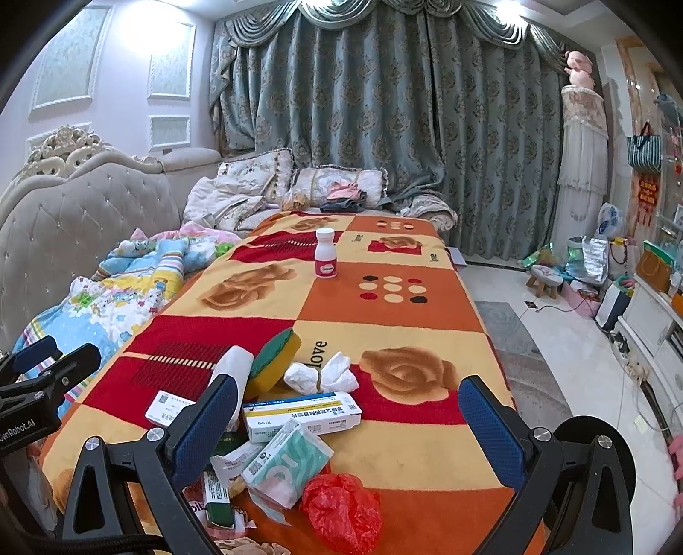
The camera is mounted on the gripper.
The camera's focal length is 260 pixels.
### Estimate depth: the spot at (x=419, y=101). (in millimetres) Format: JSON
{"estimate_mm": 1471}

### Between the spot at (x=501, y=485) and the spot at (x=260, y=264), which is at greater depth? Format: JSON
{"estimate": "spot at (x=260, y=264)"}

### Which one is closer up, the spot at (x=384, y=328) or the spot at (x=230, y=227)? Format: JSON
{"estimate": "spot at (x=384, y=328)"}

